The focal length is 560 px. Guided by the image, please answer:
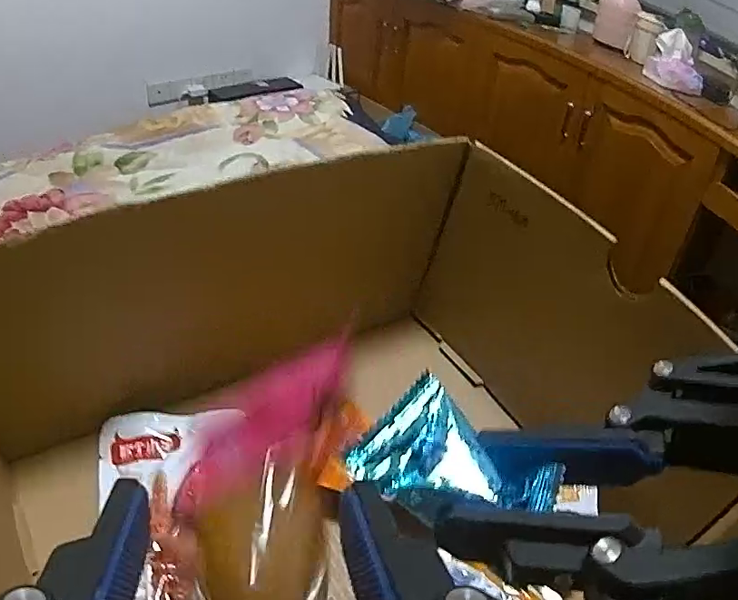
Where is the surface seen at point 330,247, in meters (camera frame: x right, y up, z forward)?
(-0.020, 0.028, 0.293)

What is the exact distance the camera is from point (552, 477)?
150 mm

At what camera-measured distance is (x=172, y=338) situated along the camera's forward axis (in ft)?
0.861

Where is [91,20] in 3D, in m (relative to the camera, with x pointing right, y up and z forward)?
(-0.853, 0.955, 1.512)

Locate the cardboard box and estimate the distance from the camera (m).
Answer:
(162, 258), 0.234 m

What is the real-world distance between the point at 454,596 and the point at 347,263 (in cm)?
23.9

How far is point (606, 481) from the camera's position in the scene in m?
0.148

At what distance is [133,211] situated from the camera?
214 mm

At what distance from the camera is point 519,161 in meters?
1.603

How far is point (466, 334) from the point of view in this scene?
340 millimetres

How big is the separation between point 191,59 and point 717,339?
201.0 centimetres

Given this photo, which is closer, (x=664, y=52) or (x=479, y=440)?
(x=479, y=440)

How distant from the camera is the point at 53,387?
0.232m

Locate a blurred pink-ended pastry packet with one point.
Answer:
[266, 566]

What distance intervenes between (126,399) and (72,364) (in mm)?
42

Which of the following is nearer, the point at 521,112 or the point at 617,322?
the point at 617,322

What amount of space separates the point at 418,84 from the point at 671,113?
3.071ft

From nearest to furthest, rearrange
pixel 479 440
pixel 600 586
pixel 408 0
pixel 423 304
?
pixel 600 586 < pixel 479 440 < pixel 423 304 < pixel 408 0

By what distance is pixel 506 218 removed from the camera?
0.974 ft
